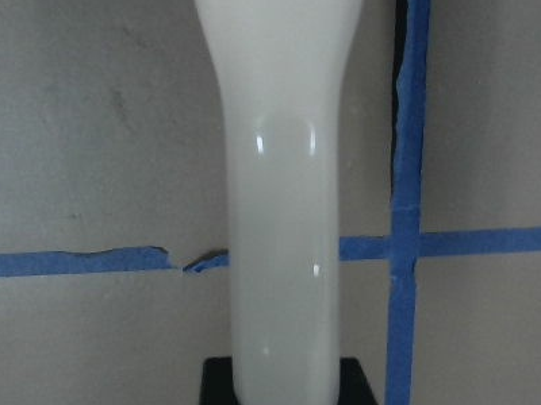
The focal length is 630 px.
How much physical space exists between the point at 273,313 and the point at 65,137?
0.107 meters

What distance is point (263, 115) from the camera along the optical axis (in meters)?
0.130

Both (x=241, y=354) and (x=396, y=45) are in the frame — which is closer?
(x=241, y=354)

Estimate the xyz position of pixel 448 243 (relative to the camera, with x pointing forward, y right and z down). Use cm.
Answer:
(22.5, 6.2, 1.4)

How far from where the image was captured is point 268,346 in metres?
0.136

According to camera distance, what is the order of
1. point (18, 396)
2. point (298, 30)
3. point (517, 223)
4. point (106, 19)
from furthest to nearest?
point (18, 396) > point (517, 223) > point (106, 19) > point (298, 30)

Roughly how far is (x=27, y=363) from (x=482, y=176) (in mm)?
185

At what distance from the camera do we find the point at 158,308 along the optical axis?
9.30 inches

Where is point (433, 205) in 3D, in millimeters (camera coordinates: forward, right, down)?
(218, 55, 1)

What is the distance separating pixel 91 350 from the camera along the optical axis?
9.65 inches

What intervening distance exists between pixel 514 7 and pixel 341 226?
88 millimetres

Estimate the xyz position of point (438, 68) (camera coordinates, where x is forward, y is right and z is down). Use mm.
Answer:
(195, 52, -41)

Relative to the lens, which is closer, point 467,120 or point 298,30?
point 298,30

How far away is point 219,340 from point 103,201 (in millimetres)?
72

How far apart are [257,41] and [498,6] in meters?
0.094

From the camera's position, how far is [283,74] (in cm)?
12.9

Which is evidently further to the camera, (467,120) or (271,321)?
(467,120)

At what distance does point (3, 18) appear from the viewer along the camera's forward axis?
0.604ft

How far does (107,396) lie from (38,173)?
0.333ft

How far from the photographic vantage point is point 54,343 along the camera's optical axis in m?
0.243

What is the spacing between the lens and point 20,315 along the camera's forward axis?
9.31 inches

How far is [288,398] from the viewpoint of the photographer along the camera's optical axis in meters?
0.138

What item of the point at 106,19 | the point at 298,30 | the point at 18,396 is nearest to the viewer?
the point at 298,30
